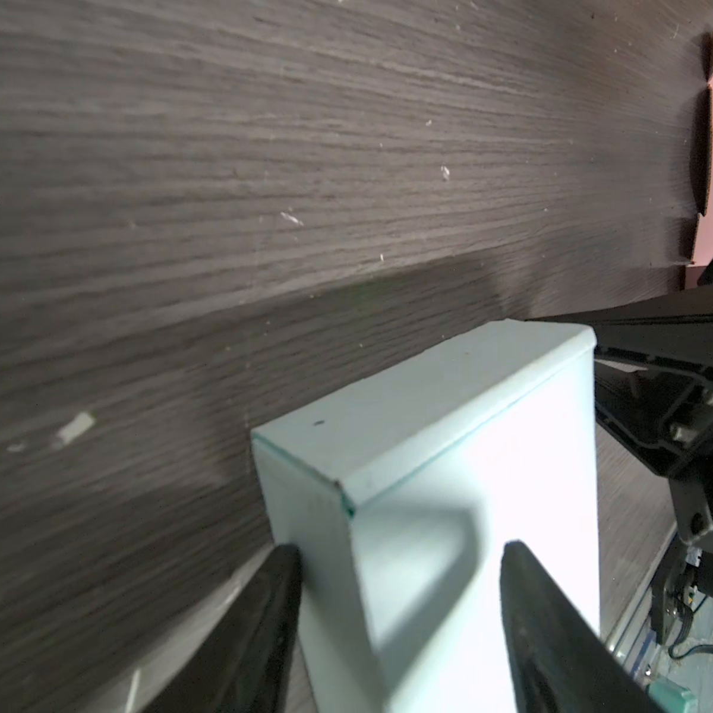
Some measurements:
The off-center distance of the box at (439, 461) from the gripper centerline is 1.0 centimetres to the right.
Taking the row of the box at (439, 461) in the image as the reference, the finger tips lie below it.
